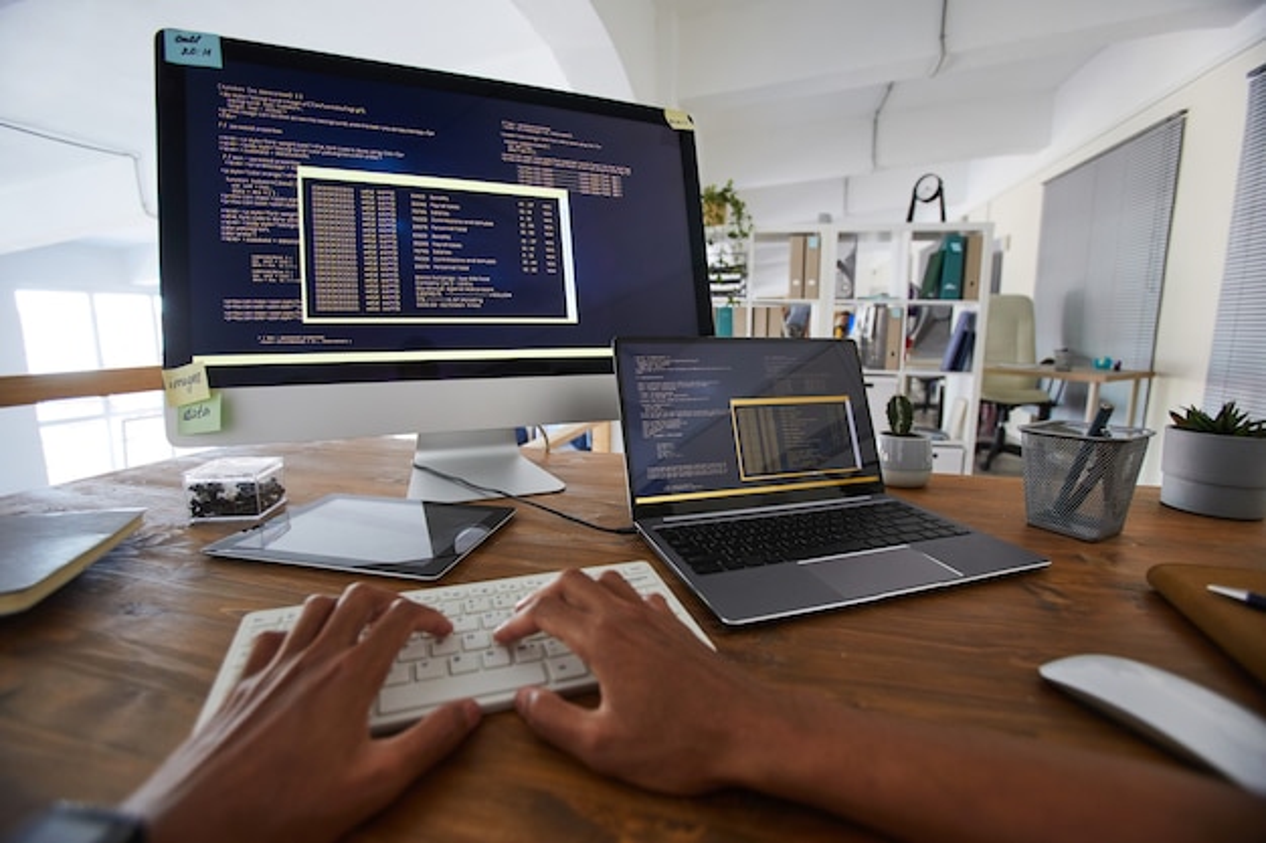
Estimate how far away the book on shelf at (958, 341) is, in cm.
298.3
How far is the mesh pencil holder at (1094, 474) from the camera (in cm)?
59.2
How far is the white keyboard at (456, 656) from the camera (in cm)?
31.7
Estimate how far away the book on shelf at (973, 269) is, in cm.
288.9
